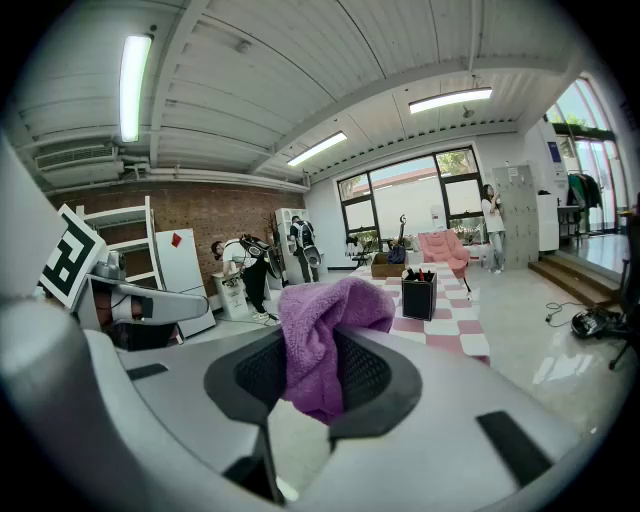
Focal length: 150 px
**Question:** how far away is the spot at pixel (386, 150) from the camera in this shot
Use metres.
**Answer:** ~2.9 metres

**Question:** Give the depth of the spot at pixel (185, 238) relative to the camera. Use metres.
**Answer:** ~1.8 metres

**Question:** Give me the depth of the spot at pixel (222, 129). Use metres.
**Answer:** ~1.7 metres

